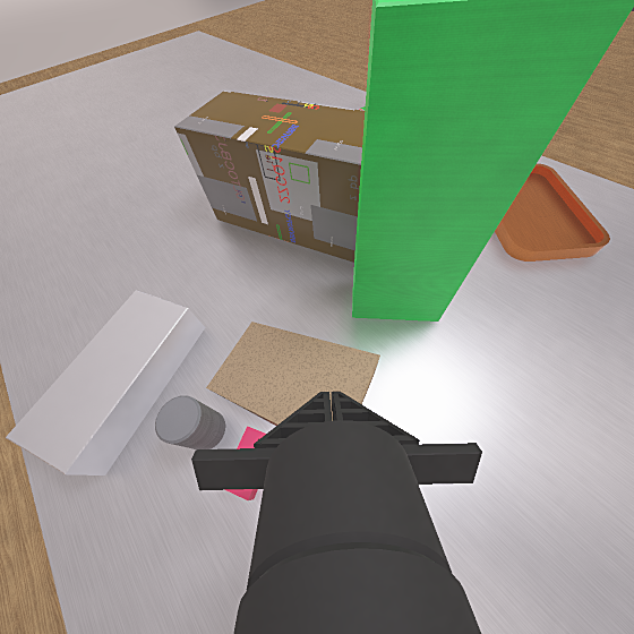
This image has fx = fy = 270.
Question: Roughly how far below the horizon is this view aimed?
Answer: 59°.

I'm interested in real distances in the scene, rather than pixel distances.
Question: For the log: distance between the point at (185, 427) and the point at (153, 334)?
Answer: 9 cm.

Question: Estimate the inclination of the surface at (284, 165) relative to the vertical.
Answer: 0°.

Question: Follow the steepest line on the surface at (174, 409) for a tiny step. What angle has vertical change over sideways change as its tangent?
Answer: 0°.

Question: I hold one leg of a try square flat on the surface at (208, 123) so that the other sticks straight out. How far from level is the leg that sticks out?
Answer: 90°.

